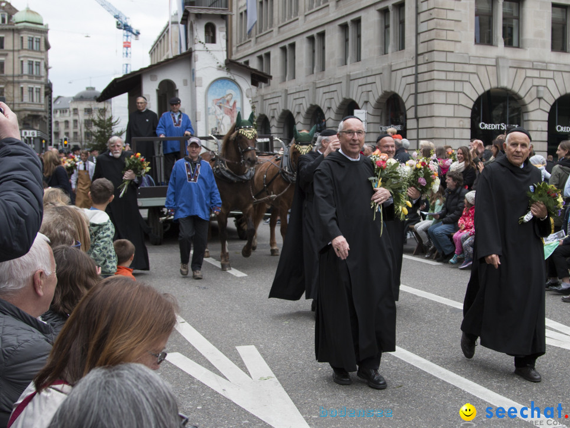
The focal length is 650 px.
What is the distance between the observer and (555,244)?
29.0 feet

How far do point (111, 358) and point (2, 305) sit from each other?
102 centimetres

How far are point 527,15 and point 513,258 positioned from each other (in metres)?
25.3

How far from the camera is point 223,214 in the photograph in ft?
36.6

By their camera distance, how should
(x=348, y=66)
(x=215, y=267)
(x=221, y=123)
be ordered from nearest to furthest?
(x=215, y=267) < (x=221, y=123) < (x=348, y=66)

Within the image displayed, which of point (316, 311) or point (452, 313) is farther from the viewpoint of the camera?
point (452, 313)

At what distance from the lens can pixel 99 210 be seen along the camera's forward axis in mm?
6866

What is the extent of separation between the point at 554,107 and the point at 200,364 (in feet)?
89.0

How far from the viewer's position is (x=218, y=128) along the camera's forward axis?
647 inches

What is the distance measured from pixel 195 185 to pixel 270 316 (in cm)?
318

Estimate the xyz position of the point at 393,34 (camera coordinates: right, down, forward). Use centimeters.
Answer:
(485, -804, 2892)

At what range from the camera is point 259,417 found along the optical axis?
14.6ft

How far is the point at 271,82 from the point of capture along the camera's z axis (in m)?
41.4

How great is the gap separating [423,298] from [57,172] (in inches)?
297

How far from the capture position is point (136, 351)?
1.82 meters

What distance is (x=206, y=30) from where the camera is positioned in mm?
16897

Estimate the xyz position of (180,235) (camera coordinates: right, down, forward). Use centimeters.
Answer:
(-161, 33, 993)

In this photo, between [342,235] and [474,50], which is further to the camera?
[474,50]

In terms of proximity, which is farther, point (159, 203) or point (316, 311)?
point (159, 203)

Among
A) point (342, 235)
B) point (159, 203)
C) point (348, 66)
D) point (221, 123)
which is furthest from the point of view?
point (348, 66)

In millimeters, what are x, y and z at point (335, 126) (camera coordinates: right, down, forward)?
(2613, -4510, 33255)

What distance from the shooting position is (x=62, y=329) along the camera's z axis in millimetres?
2007

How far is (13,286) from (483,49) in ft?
88.1
